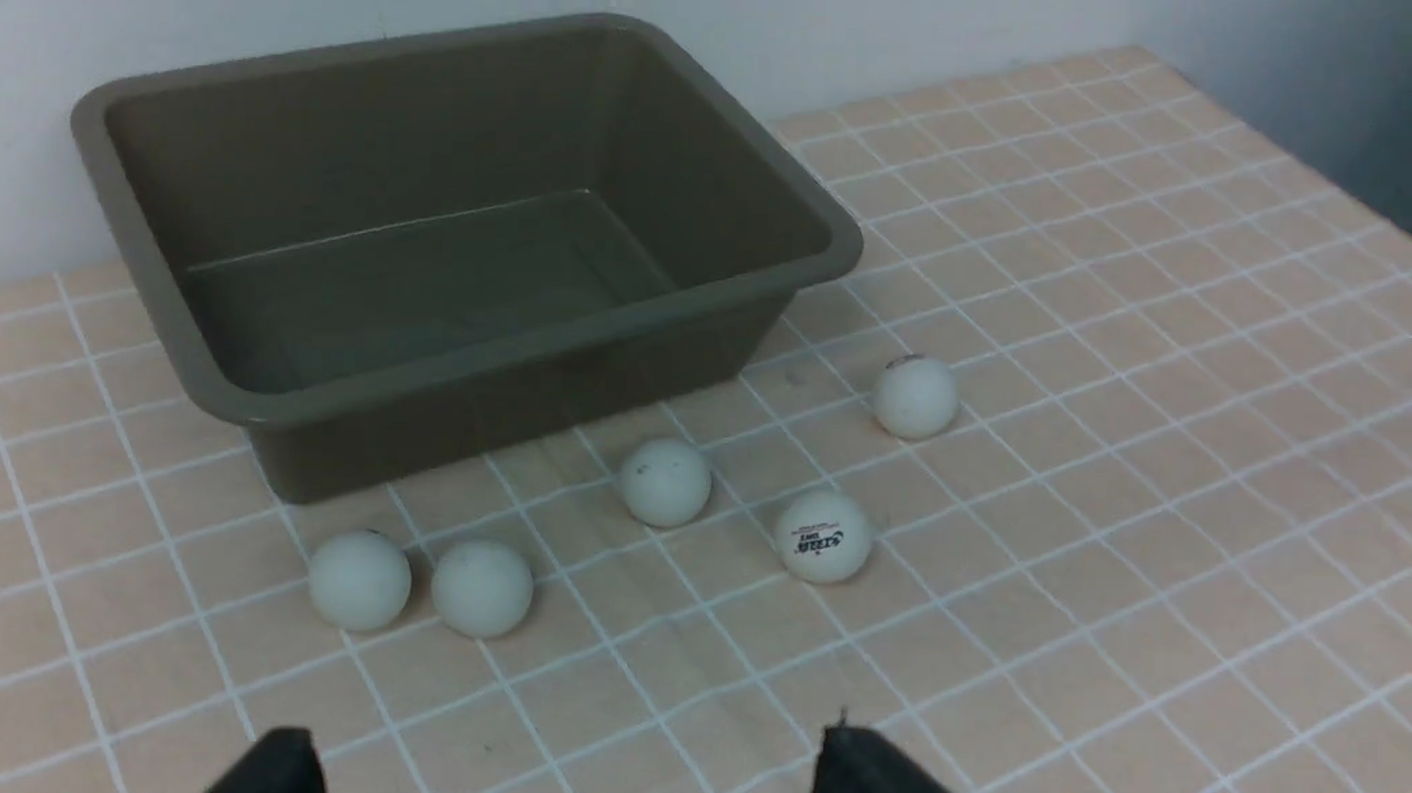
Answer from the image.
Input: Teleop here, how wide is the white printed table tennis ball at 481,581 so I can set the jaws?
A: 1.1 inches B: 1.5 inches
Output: B
